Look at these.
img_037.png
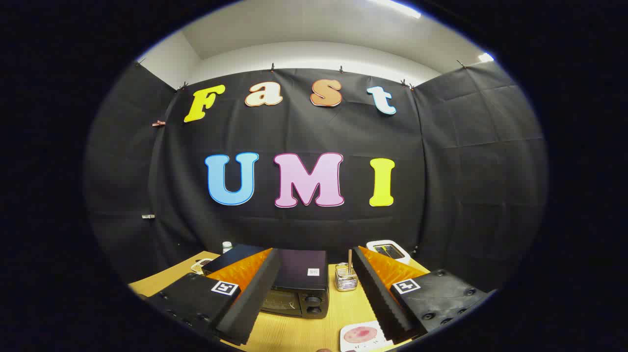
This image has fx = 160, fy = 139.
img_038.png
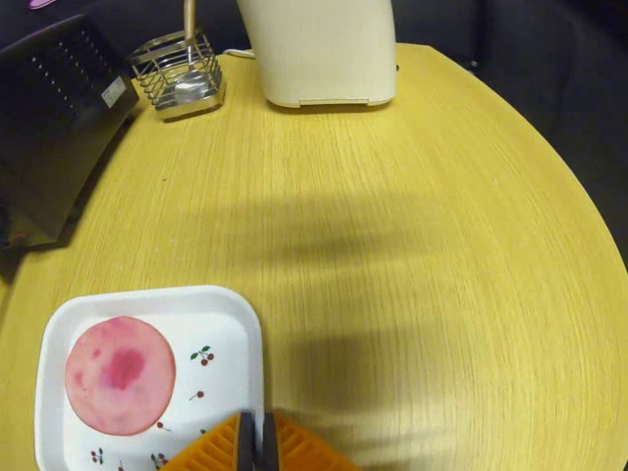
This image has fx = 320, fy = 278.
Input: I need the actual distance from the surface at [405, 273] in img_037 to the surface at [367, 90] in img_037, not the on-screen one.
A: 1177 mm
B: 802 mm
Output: A
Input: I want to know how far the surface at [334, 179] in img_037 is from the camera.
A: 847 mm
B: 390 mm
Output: A
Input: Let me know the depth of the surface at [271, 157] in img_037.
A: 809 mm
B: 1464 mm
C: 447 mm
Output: A
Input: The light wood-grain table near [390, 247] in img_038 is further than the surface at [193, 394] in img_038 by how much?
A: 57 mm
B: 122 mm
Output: A
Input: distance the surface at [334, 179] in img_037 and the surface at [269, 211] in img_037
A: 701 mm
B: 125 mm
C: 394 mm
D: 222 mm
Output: C
